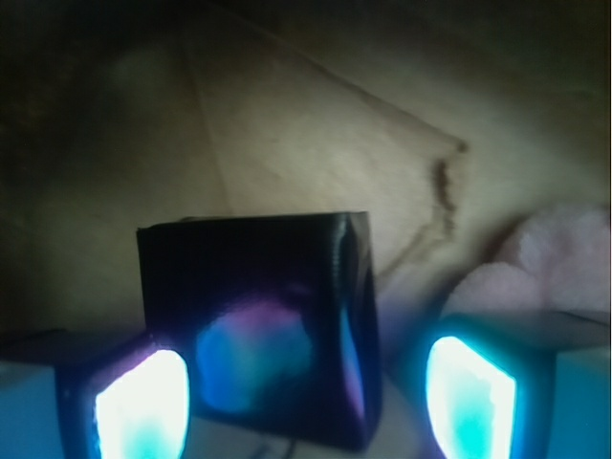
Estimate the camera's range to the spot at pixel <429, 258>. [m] About 0.076 m.
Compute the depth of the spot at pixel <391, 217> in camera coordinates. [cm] About 7.7 cm.
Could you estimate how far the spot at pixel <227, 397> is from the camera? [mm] About 67 mm.
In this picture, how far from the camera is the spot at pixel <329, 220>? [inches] About 2.4 in.
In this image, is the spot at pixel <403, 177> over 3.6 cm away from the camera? Yes.
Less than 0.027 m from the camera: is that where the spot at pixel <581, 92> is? No.
